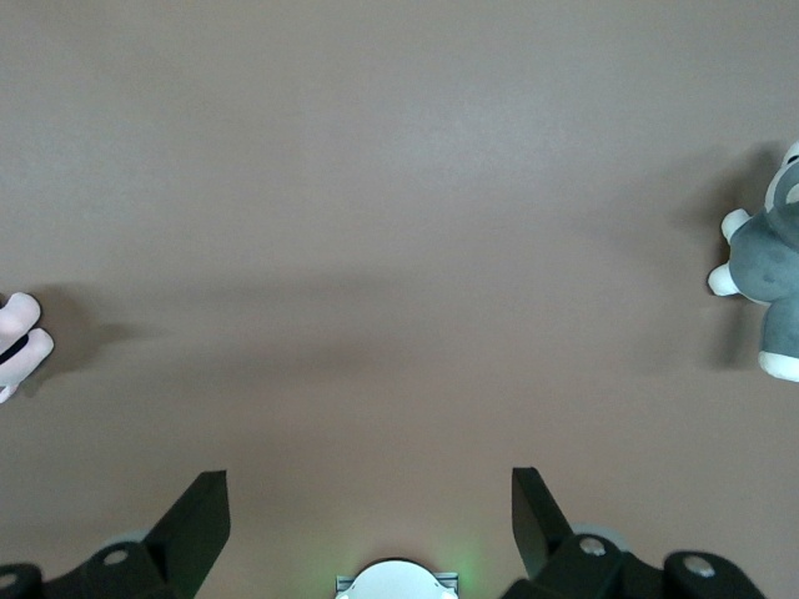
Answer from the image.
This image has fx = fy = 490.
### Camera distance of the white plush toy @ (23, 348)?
0.621 m.

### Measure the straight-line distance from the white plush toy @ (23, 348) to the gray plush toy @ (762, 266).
0.911 m.

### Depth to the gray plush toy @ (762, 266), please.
0.545 m.

